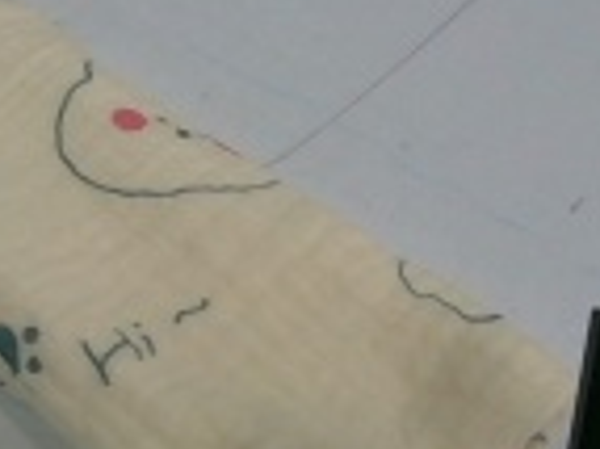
Of the cloth at pixel (102, 220) and point (329, 81), is the latter farther from the camera?
[1] No
[2] Yes
[2] Yes
Let me know the depth of point (6, 98).
[1] 687 millimeters
[2] 297 millimeters
[3] 195 millimeters
[4] 452 millimeters
[3] 195 millimeters
How far does the cloth at pixel (102, 220) sit from point (258, 291)?
[1] 35 millimeters
[2] 54 millimeters
[3] 22 millimeters
[4] 14 millimeters
[1] 35 millimeters
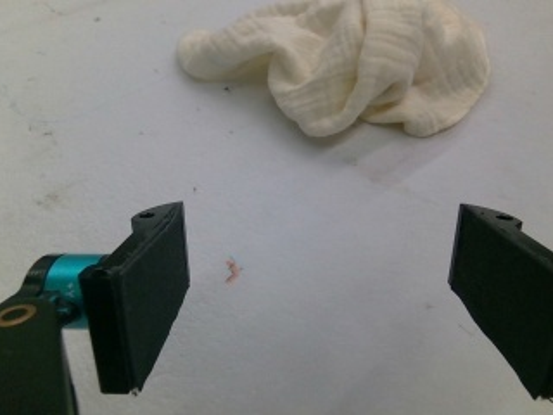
Of the cloth at pixel (349, 66) and point (374, 294), is the latter farther from the camera?
[1] No
[2] Yes
[1] No
Let me know the depth of point (294, 223).
[1] 107 millimeters
[2] 188 millimeters
[3] 61 millimeters
[2] 188 millimeters
How far does the cloth at pixel (349, 66) sit from point (496, 270)?
[1] 99 millimeters
[2] 161 millimeters
[2] 161 millimeters
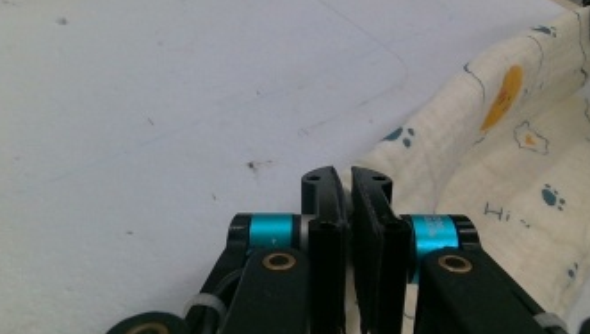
Of the cloth at pixel (516, 174) and point (330, 59), is the latter farther from the camera?
[1] No
[2] Yes
[2] Yes
Let me know the depth of point (147, 208).
[1] 82 millimeters
[2] 169 millimeters
[2] 169 millimeters
How far does the cloth at pixel (516, 174) sit from point (230, 149)?
[1] 177 millimeters
[2] 102 millimeters
[3] 308 millimeters
[1] 177 millimeters
